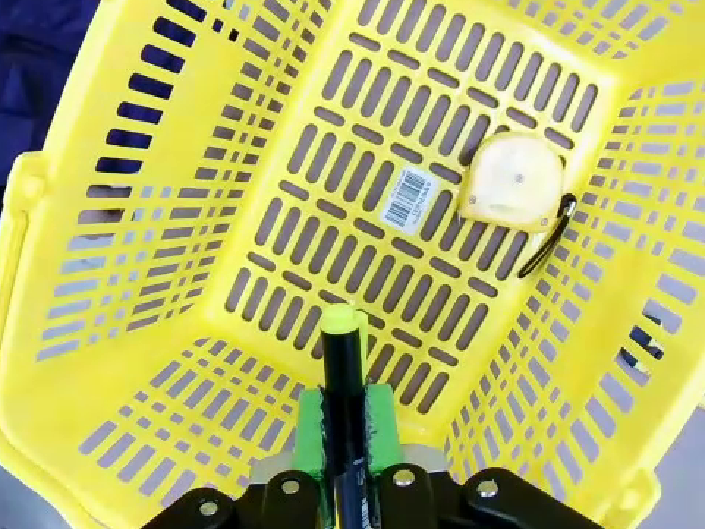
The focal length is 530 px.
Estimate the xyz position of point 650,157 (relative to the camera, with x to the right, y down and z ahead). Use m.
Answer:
(0.154, -0.054, 0.241)

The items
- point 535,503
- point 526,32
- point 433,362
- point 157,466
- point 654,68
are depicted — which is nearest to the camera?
point 535,503

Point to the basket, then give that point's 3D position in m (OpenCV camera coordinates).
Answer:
(210, 389), at (-0.084, 0.075, 0.304)

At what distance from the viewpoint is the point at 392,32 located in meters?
0.32

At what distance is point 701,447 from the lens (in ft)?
1.12

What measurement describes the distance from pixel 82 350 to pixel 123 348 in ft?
0.12

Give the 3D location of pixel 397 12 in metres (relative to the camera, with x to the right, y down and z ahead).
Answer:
(0.031, -0.161, 0.314)

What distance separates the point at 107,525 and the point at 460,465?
19.8 cm

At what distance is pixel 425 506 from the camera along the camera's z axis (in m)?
0.09

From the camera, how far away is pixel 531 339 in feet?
0.96

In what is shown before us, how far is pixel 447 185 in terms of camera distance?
12.93 inches

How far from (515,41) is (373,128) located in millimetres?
109

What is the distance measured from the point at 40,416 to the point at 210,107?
0.561 ft

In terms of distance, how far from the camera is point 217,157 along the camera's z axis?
0.28 metres

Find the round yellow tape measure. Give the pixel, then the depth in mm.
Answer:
(512, 180), 301 mm

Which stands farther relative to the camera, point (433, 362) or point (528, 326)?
point (433, 362)

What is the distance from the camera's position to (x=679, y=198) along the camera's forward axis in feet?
0.67

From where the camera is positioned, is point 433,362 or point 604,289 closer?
point 604,289

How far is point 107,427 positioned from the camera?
239 millimetres
